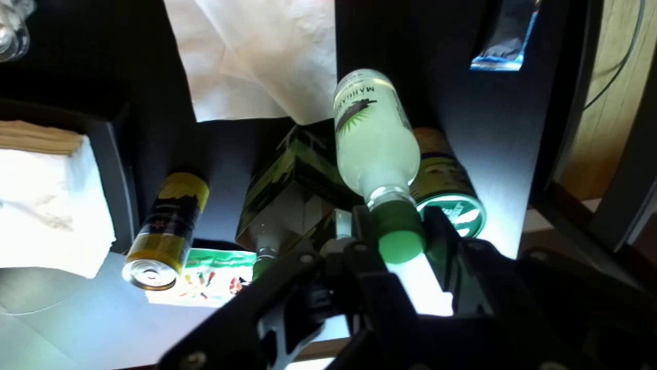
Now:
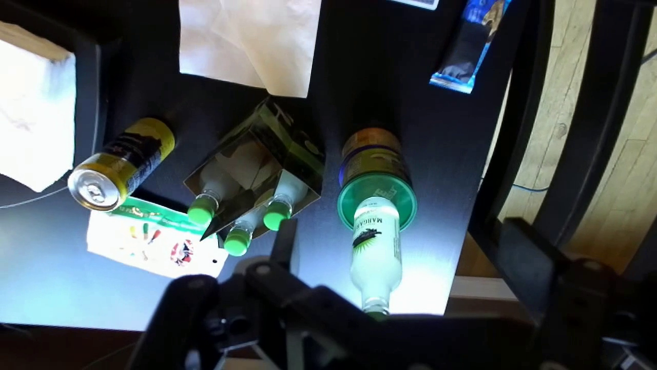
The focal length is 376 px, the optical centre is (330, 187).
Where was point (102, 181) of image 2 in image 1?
[156, 265]
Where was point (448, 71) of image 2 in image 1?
[491, 52]
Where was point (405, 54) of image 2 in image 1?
[438, 45]
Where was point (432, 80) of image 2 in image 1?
[473, 65]
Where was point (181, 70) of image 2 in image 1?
[198, 119]
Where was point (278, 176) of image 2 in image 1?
[334, 219]
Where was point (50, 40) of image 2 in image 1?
[58, 128]
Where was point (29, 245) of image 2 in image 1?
[93, 307]
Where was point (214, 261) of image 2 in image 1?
hidden
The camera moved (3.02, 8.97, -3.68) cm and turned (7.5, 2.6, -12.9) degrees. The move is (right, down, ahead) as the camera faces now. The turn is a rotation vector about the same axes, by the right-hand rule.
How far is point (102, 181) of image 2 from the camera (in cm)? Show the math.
Match in image 1: (156, 265)
Lens distortion: small
Without the rotation = (156, 265) rotated by (-7.5, -2.6, 12.9) degrees = (110, 274)
Parallax in y = 274 − 181 = 93 px
Pixels from centre = 274 − 187 = 87 px
Depth = (focal length × move down − pixels from centre × move ahead) ÷ parallax = (376 × 8.97 − 87 × (-3.68)) ÷ 93 = (3372.72 − (-320.16)) ÷ 93 = 3692.88 ÷ 93 = 39.7 cm
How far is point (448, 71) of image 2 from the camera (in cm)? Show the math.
Match in image 1: (491, 52)
Lens distortion: small
Without the rotation = (491, 52) rotated by (-7.5, -2.6, 12.9) degrees = (486, 142)
Parallax in y = 142 − 71 = 71 px
Pixels from centre = 142 − 187 = -45 px
Depth = (focal length × move down − pixels from centre × move ahead) ÷ parallax = (376 × 8.97 − (-45) × (-3.68)) ÷ 71 = (3372.72 − 165.6) ÷ 71 = 3207.12 ÷ 71 = 45.2 cm
